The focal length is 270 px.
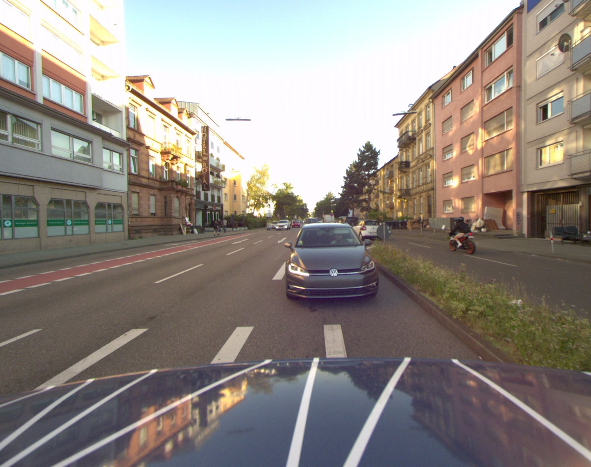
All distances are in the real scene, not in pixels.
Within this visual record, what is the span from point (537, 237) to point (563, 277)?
12.7 meters

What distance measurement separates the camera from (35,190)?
16183mm

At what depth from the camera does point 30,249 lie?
52.7 ft

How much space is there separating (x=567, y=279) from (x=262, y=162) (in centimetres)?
5555

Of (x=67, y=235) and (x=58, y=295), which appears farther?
(x=67, y=235)

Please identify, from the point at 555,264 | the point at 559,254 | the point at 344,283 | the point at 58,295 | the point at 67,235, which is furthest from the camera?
the point at 67,235

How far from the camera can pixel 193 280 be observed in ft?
27.7

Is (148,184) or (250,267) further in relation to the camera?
(148,184)

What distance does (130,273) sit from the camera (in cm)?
1003

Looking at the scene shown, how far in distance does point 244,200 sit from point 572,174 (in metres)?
48.9

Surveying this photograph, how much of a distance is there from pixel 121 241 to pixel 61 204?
5.22 metres

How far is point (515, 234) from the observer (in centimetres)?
1735

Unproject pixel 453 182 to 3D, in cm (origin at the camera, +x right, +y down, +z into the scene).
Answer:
(1618, -525, 2608)

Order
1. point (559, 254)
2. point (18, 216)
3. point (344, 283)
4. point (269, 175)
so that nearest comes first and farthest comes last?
point (344, 283) → point (559, 254) → point (18, 216) → point (269, 175)

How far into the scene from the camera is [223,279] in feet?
26.7

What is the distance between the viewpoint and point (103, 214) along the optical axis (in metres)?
21.2

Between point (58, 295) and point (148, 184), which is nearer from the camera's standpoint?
point (58, 295)

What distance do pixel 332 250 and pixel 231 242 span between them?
1708 centimetres

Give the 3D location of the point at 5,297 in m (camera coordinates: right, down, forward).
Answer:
(-7.06, 1.56, 7.31)

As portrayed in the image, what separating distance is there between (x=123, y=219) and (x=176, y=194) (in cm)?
711

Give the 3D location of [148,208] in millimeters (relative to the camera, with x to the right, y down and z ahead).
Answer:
(-13707, -2383, 26638)

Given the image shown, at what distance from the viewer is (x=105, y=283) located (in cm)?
849

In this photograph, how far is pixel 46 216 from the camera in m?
16.9
